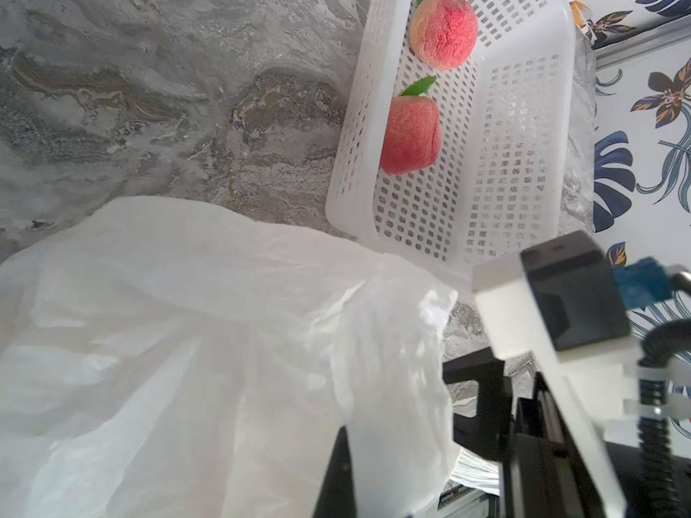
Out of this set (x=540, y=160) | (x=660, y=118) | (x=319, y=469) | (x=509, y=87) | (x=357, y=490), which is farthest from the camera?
(x=660, y=118)

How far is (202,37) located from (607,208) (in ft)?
2.76

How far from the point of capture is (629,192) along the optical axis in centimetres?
72.0

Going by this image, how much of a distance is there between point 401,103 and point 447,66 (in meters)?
0.11

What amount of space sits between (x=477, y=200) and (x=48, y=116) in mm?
398

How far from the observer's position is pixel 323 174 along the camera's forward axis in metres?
0.32

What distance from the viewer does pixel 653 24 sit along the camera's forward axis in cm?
68.7

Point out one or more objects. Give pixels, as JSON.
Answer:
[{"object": "white film", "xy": [109, 386]}]

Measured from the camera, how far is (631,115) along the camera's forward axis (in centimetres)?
72.5

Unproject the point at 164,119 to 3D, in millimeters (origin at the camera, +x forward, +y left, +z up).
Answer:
(249, 123, 90)

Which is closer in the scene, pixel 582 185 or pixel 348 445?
pixel 348 445

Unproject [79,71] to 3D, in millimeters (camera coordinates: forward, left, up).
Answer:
(222, 161, 107)

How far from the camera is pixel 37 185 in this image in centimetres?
21.3

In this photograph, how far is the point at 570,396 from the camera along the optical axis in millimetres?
130

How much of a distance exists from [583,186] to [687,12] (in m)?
0.37

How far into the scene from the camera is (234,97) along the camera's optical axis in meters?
0.28

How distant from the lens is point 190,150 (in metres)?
0.26

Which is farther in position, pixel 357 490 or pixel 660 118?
pixel 660 118
